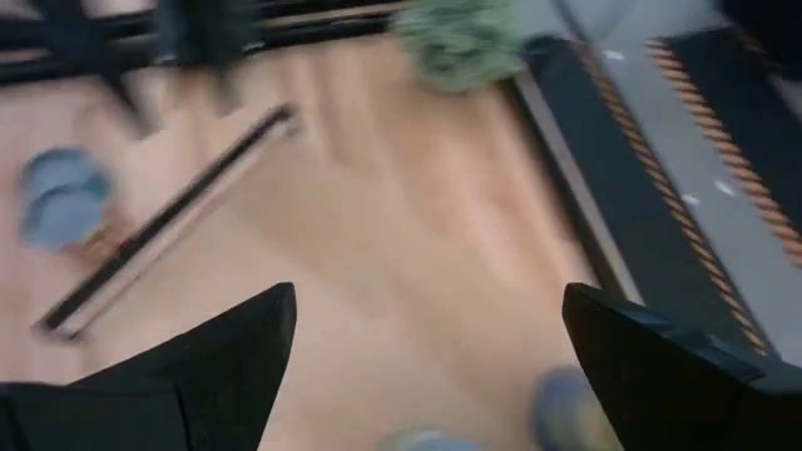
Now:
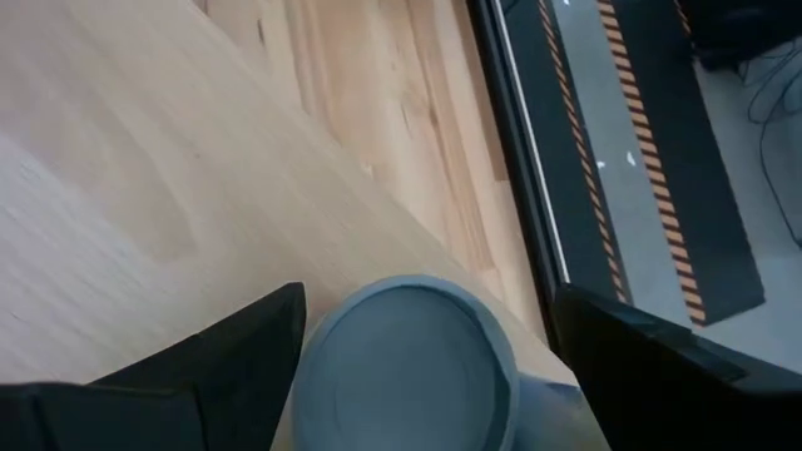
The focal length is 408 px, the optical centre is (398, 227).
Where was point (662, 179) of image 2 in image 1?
[768, 202]
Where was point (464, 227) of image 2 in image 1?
[541, 281]
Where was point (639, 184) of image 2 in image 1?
[743, 213]
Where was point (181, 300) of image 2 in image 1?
[376, 339]
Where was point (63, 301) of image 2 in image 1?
[324, 343]
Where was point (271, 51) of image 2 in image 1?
[382, 180]
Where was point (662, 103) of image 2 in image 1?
[746, 125]
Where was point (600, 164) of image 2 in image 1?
[689, 198]
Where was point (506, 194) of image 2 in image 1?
[572, 251]
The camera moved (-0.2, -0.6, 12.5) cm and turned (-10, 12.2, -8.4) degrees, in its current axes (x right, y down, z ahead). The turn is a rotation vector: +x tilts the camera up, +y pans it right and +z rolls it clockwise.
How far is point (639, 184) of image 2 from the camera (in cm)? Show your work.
Same point in image 1: (743, 213)
Lens distortion: small
Without the rotation = (743, 213) rotated by (10, -12.2, 8.4) degrees = (621, 186)
Shift in x = 621 - 639 = -18 px
Pixels from centre = 621 - 398 = 223 px
Depth = (focal length · move right - pixels from centre · move ahead) / shift = (408 · (-0.2) - 223 · 12.5) / (-18) = (-81.6 - 2787.5) / (-18) = -2869.1 / (-18) = 159.4 cm
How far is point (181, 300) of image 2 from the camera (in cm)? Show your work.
Same point in image 1: (376, 339)
Lens distortion: small
Without the rotation = (376, 339) rotated by (10, -12.2, 8.4) degrees = (277, 257)
Shift in x = 277 - 181 = 96 px
Pixels from centre = 277 - 398 = -121 px
Depth = (focal length · move right - pixels from centre · move ahead) / shift = (408 · (-0.2) - (-121) · 12.5) / 96 = (-81.6 - (-1512.5)) / 96 = 1430.9 / 96 = 14.9 cm
